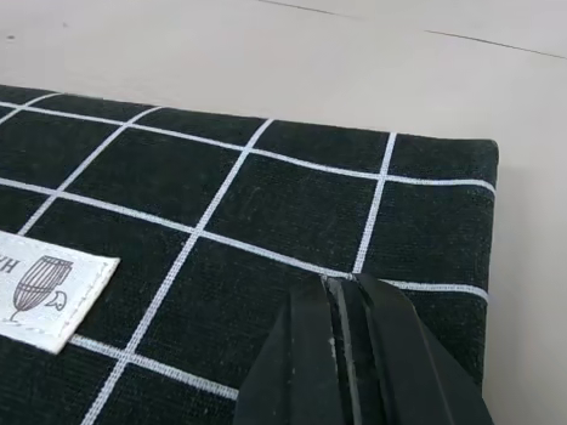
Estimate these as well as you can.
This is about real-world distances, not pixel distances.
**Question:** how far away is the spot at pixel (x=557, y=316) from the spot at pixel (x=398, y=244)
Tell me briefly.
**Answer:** Close to 4.1 cm.

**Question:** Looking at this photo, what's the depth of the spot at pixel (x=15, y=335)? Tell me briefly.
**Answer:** About 9.6 cm.

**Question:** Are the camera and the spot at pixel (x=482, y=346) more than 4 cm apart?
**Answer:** Yes.

